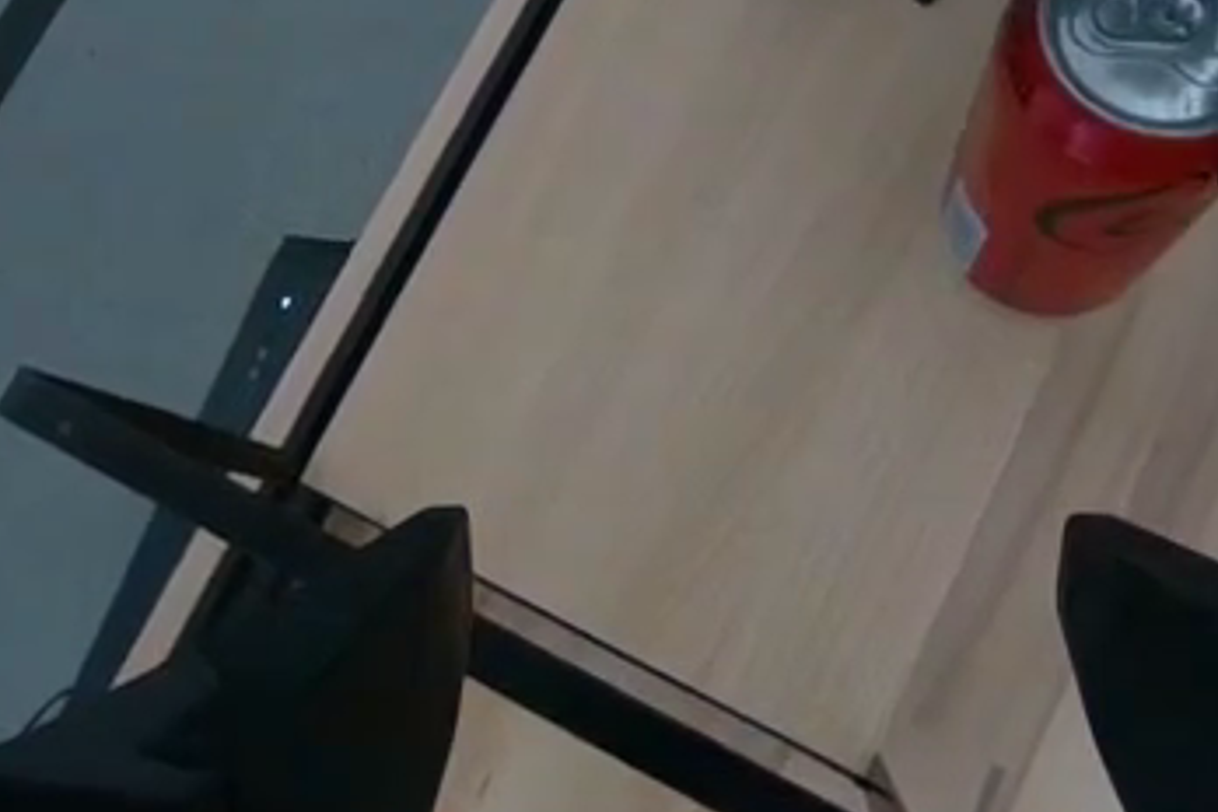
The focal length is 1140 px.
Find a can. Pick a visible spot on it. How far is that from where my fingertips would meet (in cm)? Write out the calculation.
Where the fingertips would meet: at (798, 577), depth ≈ 11.0 cm
Can: at (1149, 33), depth ≈ 22.9 cm
Ahead = object depth − fingertip depth = 22.9 − 11.0 = 11.9 cm
Right of the fingertips ≈ 8.2 cm
Down from the fingertips ≈ -8.9 cm
Total distance = √(ahead² + right² + down²) = √(11.9² + 8.2² + (-8.9)²) = 17.0 cm
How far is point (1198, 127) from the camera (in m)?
0.223
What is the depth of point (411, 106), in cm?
137.7
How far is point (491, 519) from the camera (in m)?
0.349
